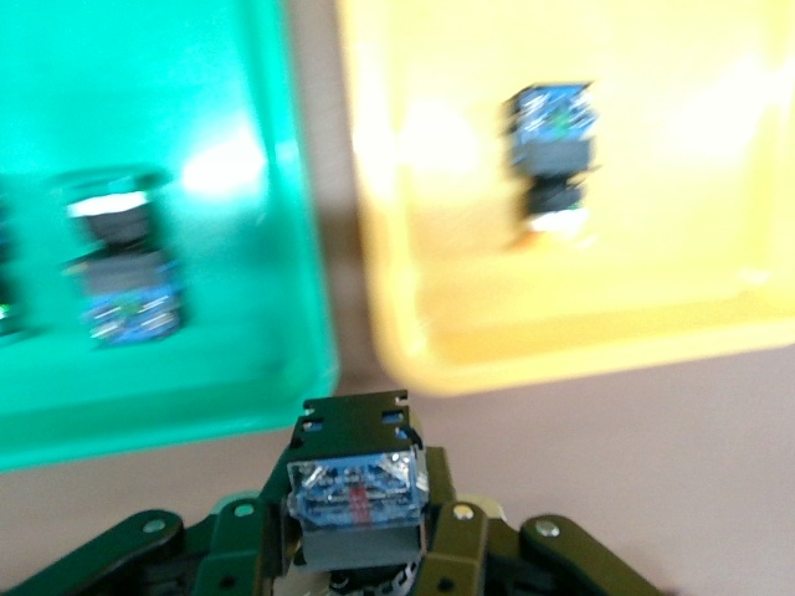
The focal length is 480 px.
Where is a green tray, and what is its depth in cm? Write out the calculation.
Location: (178, 86)
Opposite edges: (11, 234), (314, 234)
Apparent span = 314 - 11 = 303 px
Physical span ≈ 14.6 cm
Distance from the camera = focal length * physical span / apparent span = 480 * 14.6 / 303 = 23.1 cm
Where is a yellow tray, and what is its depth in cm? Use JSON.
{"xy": [677, 272], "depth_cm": 28.2}
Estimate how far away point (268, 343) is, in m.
0.255
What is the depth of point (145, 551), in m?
0.101
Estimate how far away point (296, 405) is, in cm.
24.5
